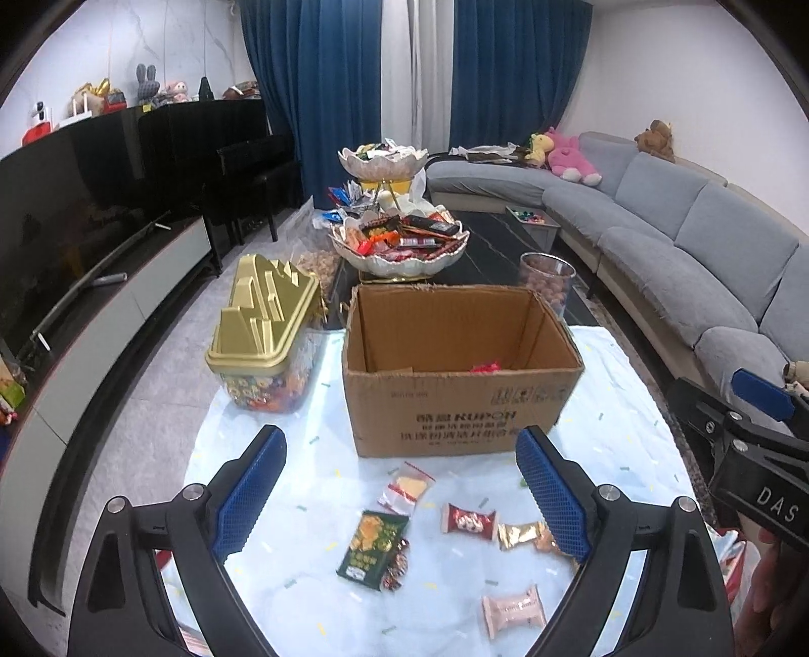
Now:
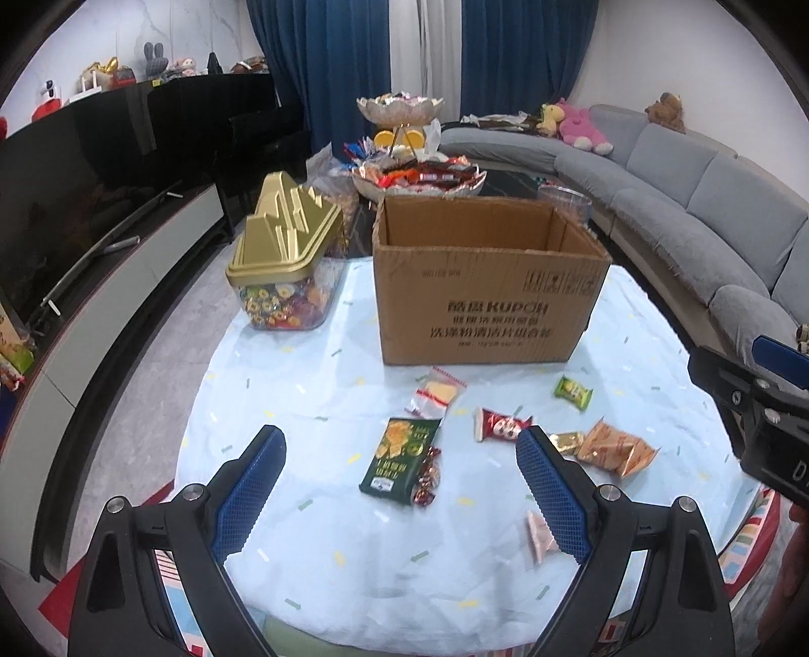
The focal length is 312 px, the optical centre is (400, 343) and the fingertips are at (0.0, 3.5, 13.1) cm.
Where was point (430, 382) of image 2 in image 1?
[401, 477]
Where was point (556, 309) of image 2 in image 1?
[525, 414]
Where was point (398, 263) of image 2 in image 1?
[366, 387]
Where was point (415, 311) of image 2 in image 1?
[385, 421]
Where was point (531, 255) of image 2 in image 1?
[498, 376]
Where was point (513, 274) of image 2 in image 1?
[481, 392]
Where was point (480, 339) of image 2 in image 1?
[449, 440]
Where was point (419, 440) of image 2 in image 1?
[388, 536]
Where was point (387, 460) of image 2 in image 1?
[360, 552]
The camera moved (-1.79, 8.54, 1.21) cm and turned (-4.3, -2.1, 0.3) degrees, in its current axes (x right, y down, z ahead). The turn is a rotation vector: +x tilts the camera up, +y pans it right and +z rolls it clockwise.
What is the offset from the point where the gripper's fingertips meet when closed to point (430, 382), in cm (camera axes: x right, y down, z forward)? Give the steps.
Match in image 1: (401, 477)
Lens distortion: too large to triangulate
Depth: about 32.8 cm
Right of the camera = (x - centre x) * depth / focal length = (430 - 400) * 32.8 / 312 = 3.2 cm
Down from the camera = (y - centre y) * depth / focal length = (382 - 343) * 32.8 / 312 = 4.1 cm
Offset = (right, down, depth) - fingertips = (3.2, 4.1, 32.8) - (0.0, 3.5, 13.1) = (3.2, 0.6, 19.7) cm
Between the fingers? no
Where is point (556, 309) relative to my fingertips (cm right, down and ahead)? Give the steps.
Match in image 1: (525, 414)
Lens distortion: too large to triangulate
Depth: about 28.8 cm
Right of the camera: about 15.9 cm
Down from the camera: about -3.4 cm
Offset = (right, down, depth) - fingertips = (15.9, -3.4, 28.8) - (0.0, 3.5, 13.1) = (15.9, -6.9, 15.7) cm
Between the fingers? no
